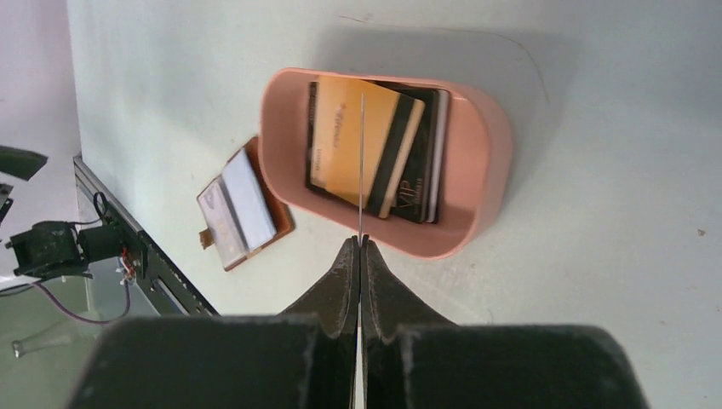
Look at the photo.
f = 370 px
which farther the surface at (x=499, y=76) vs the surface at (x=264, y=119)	The surface at (x=264, y=119)
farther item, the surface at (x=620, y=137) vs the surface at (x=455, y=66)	The surface at (x=455, y=66)
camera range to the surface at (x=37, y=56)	72.2 centimeters
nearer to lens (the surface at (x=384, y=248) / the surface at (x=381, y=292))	The surface at (x=381, y=292)
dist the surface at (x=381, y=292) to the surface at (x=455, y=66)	18.1 centimeters
